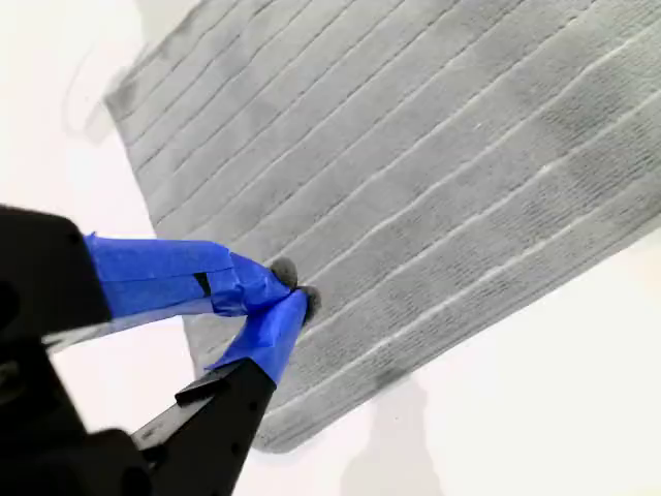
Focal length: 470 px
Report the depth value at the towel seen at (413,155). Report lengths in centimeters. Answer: 21.4 centimeters
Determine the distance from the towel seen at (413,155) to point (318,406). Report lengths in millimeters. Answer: 127 millimeters
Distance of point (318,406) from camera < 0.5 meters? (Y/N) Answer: Y
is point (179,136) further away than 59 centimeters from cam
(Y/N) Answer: N
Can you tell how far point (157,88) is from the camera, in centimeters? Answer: 30.9 centimeters
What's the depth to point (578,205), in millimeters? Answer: 180 millimeters
